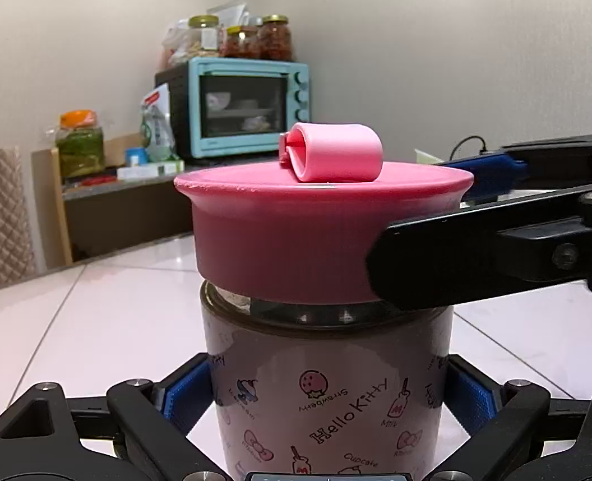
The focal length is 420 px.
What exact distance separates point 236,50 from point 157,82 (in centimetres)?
27.4

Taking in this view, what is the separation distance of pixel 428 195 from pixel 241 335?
54 millimetres

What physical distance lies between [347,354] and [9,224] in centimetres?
111.8

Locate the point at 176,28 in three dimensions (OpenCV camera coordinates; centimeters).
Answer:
(-37.1, -64.5, 113.0)

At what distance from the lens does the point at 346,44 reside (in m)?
1.210

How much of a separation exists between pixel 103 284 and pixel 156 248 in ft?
0.442

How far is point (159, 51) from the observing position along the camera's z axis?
125.0cm

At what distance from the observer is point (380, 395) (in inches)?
3.82

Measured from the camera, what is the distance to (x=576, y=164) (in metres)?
0.138

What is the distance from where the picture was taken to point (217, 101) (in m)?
1.155

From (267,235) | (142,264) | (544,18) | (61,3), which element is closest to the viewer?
(267,235)

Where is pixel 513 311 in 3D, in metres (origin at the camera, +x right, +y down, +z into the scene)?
(0.192, 0.062, 0.332)

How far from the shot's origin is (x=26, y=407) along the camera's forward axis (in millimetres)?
78

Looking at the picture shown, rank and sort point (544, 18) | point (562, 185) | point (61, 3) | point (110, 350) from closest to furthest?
1. point (562, 185)
2. point (110, 350)
3. point (544, 18)
4. point (61, 3)

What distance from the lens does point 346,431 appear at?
98mm

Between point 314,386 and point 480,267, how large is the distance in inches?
1.85

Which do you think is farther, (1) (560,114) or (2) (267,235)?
(1) (560,114)

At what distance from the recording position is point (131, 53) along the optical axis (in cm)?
118.8

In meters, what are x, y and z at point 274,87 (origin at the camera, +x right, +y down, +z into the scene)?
(-0.072, -0.480, 1.257)

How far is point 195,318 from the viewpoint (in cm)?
35.2

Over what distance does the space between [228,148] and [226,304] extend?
1132 millimetres

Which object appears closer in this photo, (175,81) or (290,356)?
(290,356)
